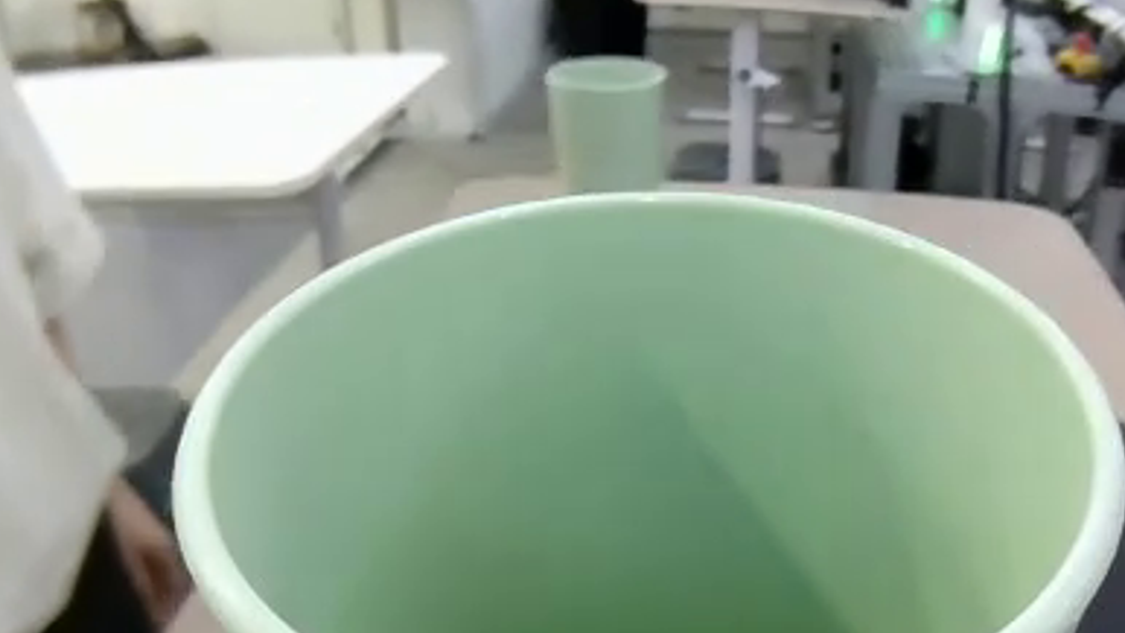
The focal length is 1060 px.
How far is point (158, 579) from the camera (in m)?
0.810
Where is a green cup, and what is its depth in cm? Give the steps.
Location: (604, 97)
Endpoints: (552, 125), (663, 125)
Span in pixels = 663 - 552 = 111 px
Actual span ≈ 8.2 cm
Distance = focal length × actual span / span in pixels = 1060 × 8.2 / 111 = 78.3 cm
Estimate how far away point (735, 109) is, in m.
2.165
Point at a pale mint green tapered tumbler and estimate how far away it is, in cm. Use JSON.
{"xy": [648, 541], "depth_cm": 13.7}
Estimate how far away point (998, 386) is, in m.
0.099
